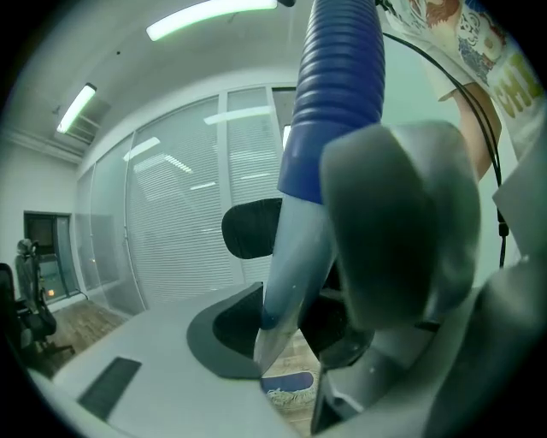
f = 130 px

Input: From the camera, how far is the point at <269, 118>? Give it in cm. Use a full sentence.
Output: The depth of the point at <269, 118> is 99.2 centimetres.
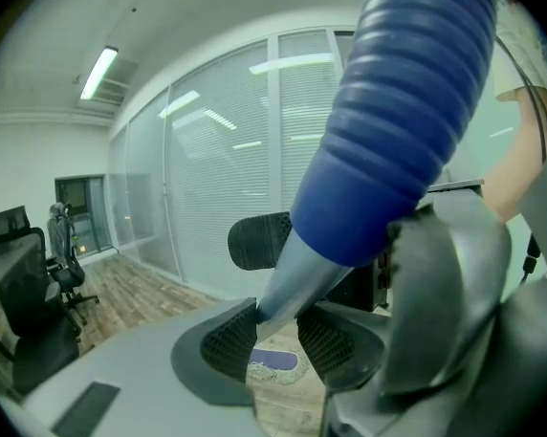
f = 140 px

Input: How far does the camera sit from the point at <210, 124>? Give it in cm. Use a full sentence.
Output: The point at <210, 124> appears at a camera distance of 107.6 centimetres.
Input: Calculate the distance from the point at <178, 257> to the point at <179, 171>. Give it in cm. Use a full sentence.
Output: The Euclidean distance from the point at <178, 257> to the point at <179, 171> measures 100.2 centimetres.
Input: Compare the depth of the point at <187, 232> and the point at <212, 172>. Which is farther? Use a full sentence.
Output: Between the point at <187, 232> and the point at <212, 172>, the one lying at greater depth is the point at <187, 232>.
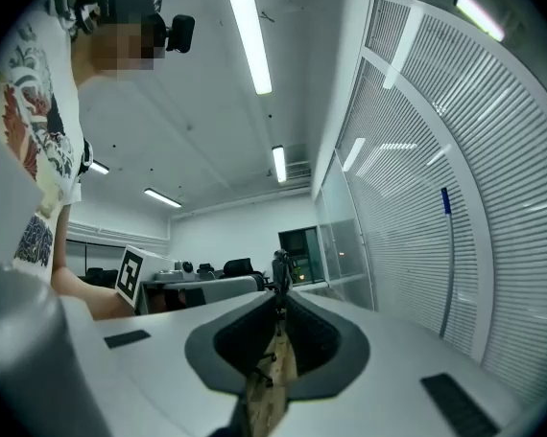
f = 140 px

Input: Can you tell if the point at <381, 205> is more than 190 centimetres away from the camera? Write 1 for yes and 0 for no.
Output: 0
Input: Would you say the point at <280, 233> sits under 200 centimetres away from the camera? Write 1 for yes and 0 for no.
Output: 0
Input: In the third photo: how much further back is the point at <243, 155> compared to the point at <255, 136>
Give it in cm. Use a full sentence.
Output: With the point at <255, 136> set to zero depth, the point at <243, 155> sits at 47.6 centimetres.
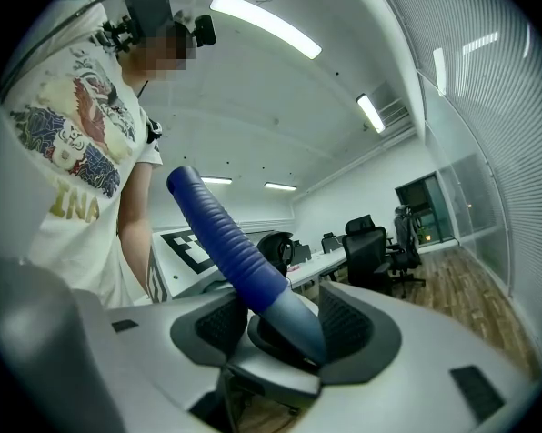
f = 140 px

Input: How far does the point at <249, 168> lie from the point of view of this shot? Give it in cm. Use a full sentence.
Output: The estimated depth of the point at <249, 168> from the camera is 403.4 centimetres.
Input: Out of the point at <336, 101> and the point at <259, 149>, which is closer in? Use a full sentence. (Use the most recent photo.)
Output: The point at <336, 101> and the point at <259, 149> differ in depth, and the closer of them is the point at <336, 101>.
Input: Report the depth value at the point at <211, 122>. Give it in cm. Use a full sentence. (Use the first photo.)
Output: By my estimate, the point at <211, 122> is 97.4 centimetres from the camera.
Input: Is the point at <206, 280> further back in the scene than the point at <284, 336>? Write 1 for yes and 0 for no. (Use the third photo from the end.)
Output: 1
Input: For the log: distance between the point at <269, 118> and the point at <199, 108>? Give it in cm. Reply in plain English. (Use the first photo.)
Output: Straight-line distance, the point at <269, 118> to the point at <199, 108>: 77.6 centimetres.
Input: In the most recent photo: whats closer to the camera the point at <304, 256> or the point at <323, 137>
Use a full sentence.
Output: Comparing how far the point at <304, 256> and the point at <323, 137> are from the camera, the nearer is the point at <304, 256>.
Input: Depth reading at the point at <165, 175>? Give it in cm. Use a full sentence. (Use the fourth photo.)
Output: The depth of the point at <165, 175> is 335.8 centimetres.
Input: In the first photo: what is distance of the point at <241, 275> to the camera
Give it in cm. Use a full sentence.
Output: The point at <241, 275> has a depth from the camera of 95.2 centimetres.
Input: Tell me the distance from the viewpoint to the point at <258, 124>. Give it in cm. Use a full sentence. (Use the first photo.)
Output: The camera sees the point at <258, 124> at a depth of 99.0 centimetres.
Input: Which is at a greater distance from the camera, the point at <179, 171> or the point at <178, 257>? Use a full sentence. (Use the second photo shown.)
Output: In terms of distance to the camera, between the point at <179, 171> and the point at <178, 257> the larger belongs to the point at <178, 257>.
